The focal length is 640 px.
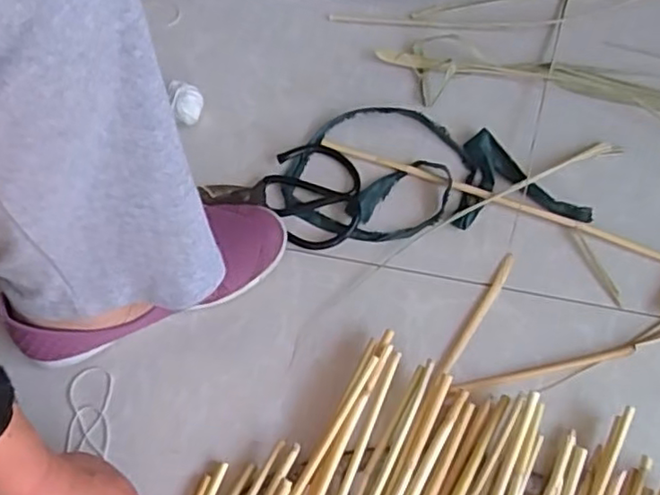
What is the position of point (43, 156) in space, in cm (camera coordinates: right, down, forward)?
(-14.4, -4.5, 32.1)

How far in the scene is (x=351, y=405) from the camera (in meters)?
0.520

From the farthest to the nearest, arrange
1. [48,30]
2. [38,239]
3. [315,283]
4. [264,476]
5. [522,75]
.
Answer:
[522,75] → [315,283] → [264,476] → [38,239] → [48,30]

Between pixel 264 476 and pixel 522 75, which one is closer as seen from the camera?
pixel 264 476

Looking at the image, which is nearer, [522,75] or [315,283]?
[315,283]

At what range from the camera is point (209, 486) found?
0.518 metres

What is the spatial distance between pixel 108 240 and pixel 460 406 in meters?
0.308

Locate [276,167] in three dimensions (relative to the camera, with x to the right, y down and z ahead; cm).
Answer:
(-5.2, -7.8, 62.6)

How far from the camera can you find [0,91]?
0.275m

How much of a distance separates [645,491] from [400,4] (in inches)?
20.17

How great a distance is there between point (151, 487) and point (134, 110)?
32.7 cm

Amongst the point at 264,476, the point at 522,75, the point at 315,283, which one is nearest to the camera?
the point at 264,476

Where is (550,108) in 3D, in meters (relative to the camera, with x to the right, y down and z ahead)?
(0.216, -0.136, 0.638)

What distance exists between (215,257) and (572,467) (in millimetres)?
325

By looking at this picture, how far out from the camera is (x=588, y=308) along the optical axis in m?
0.569

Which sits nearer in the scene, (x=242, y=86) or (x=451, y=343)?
(x=451, y=343)

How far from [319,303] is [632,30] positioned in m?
0.429

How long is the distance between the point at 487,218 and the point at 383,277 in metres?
0.112

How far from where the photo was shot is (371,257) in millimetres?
594

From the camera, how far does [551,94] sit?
64.1 centimetres

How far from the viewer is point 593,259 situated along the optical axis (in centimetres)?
58.2

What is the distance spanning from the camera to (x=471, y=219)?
597 mm

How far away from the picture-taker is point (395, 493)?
511 mm
